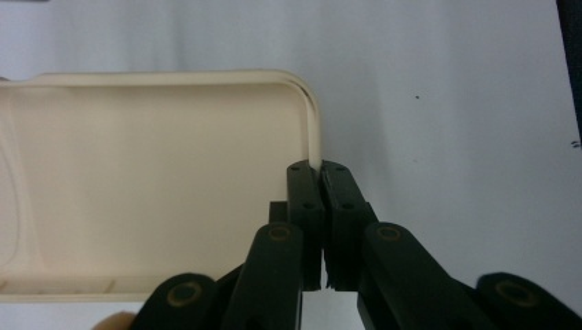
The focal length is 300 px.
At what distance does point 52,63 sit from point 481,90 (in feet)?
0.92

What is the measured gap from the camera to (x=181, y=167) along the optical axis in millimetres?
125

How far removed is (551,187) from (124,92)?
7.33 inches

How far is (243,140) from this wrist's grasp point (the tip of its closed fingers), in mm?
34

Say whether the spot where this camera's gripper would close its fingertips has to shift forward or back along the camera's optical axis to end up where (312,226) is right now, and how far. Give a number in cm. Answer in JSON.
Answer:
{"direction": "back", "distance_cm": 3.7}

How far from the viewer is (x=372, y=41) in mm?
152

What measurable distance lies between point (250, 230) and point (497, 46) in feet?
0.46

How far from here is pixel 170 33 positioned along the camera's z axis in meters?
0.19

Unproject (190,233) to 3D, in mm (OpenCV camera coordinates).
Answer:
(-44, 30, 131)

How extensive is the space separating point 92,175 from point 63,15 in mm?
164

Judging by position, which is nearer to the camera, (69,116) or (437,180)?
(69,116)

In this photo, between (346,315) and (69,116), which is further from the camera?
(346,315)

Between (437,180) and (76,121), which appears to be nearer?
(76,121)

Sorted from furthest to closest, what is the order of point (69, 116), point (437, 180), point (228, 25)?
1. point (228, 25)
2. point (437, 180)
3. point (69, 116)

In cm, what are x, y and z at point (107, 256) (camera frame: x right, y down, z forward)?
(-8.3, 4.1, 13.4)

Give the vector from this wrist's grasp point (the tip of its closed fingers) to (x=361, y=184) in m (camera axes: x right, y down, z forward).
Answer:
(0.027, 0.003, 0.041)

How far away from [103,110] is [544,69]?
0.19 metres

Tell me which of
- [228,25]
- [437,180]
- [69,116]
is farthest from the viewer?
[228,25]

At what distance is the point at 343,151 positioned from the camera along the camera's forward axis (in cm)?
15.7

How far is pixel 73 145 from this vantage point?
124mm

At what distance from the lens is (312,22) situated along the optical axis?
0.527 ft

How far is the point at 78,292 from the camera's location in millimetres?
126

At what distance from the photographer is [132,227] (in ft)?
0.43

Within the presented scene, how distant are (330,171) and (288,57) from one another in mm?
91

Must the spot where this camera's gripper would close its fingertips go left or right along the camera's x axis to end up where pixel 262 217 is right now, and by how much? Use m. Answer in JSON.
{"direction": "left", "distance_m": 0.022}

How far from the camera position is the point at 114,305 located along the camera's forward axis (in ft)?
0.67

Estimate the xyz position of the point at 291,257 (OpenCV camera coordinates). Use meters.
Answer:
(0.000, 0.019, 0.062)
